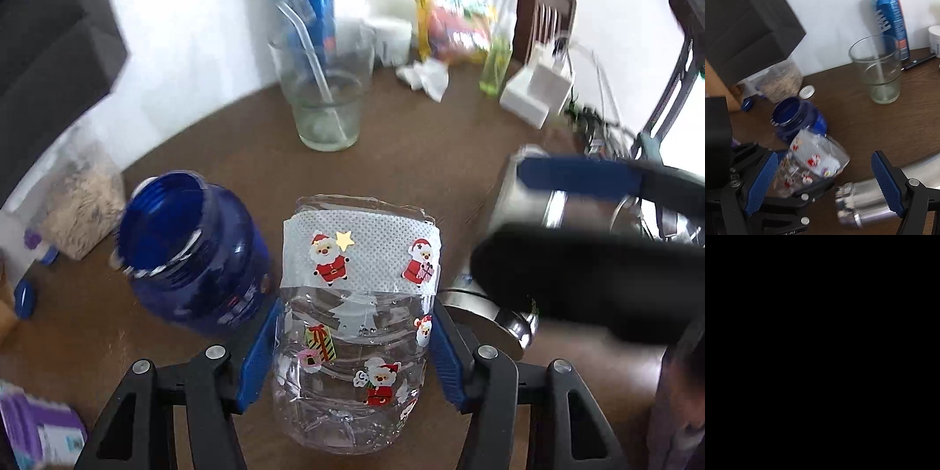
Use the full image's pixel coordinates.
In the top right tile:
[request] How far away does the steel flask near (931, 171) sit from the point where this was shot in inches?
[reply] I'd say 5.0 inches.
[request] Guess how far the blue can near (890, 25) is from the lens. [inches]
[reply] That's 9.6 inches.
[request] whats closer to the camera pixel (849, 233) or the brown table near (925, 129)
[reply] Pixel (849, 233), by the look of it.
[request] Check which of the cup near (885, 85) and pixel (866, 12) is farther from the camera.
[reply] Pixel (866, 12) sits farther back.
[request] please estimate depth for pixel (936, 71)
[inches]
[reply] Estimated at 9.8 inches.
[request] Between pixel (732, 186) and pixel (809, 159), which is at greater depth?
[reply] Pixel (809, 159) is the farther one.
